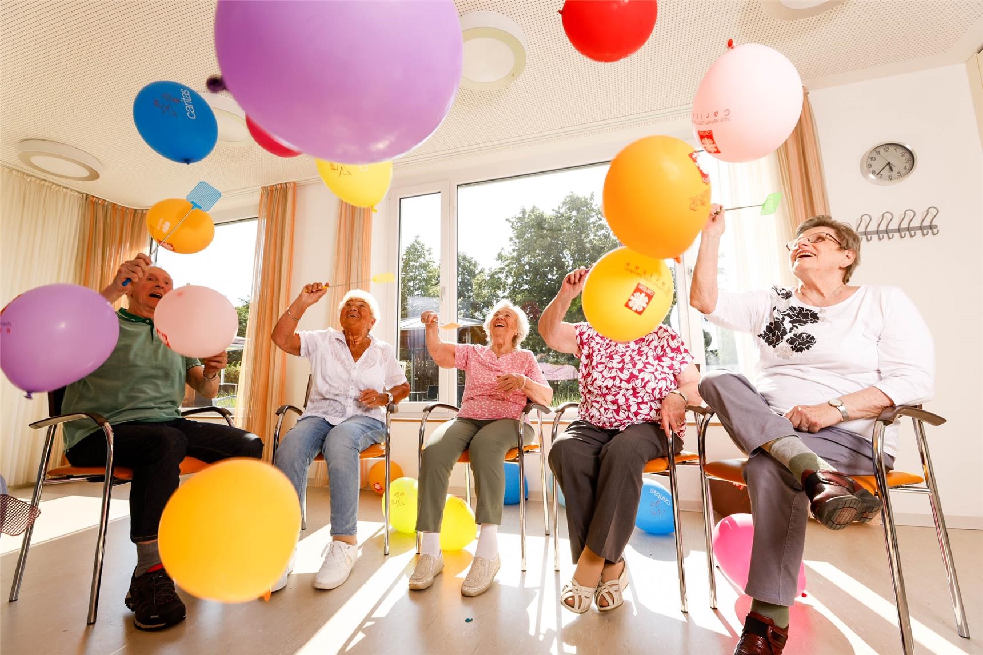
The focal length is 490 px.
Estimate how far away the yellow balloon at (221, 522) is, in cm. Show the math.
Opposite edges: (232, 458), (232, 603)
Real span ≈ 29.3 cm
Span in the image = 603 - 458 = 145 px
Depth = focal length * real span / span in the image = 490 * 29.3 / 145 = 99.0 cm
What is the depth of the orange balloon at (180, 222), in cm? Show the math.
Opposite edges: (146, 226), (214, 226)
Real span ≈ 24.2 cm
Span in the image = 214 - 146 = 68 px
Depth = focal length * real span / span in the image = 490 * 24.2 / 68 = 174.4 cm
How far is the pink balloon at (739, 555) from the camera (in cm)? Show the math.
Opposite edges: (721, 519), (803, 595)
Real span ≈ 35.2 cm
Span in the image = sqrt((803 - 721)^2 + (595 - 519)^2) = 112 px
Depth = focal length * real span / span in the image = 490 * 35.2 / 112 = 154.0 cm
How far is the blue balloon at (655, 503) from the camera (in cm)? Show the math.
Opposite edges: (654, 480), (654, 535)
Real span ≈ 25.9 cm
Span in the image = 535 - 480 = 55 px
Depth = focal length * real span / span in the image = 490 * 25.9 / 55 = 230.7 cm
